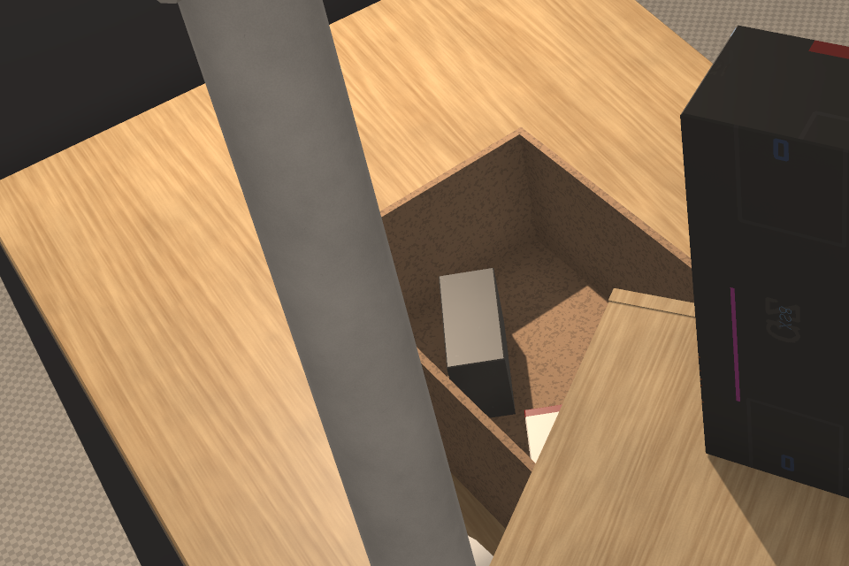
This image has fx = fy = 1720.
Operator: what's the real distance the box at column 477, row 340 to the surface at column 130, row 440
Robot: The distance separating the box at column 477, row 340 and the surface at column 130, row 440 is roughly 0.3 m.
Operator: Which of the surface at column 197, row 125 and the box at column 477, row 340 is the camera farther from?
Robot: Checking the surface at column 197, row 125 against the box at column 477, row 340, the farther from the camera turns out to be the surface at column 197, row 125.
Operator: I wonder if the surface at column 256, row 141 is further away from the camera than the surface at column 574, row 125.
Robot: nope
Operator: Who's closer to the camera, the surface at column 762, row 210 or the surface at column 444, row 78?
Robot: Looking at the surface at column 762, row 210 and the surface at column 444, row 78, the camera sits closer to the surface at column 762, row 210.
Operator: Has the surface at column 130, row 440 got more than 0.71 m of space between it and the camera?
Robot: yep
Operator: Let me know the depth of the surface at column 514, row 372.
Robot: The surface at column 514, row 372 appears at a camera distance of 1.3 m.
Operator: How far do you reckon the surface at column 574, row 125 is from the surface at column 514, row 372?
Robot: From the surface at column 574, row 125 to the surface at column 514, row 372 it is 0.3 m.
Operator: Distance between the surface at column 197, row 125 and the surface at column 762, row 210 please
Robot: Between the surface at column 197, row 125 and the surface at column 762, row 210, the distance is 1.0 m.
